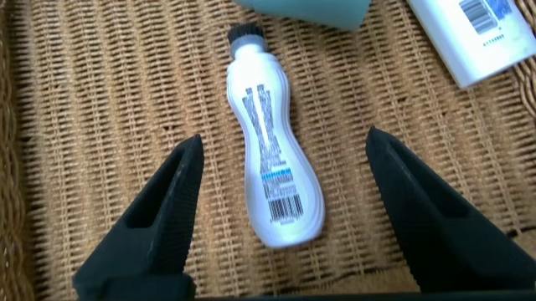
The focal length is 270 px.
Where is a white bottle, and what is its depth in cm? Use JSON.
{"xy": [283, 192], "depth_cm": 16.2}
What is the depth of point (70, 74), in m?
0.210
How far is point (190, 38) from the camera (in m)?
0.213
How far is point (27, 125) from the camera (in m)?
0.205
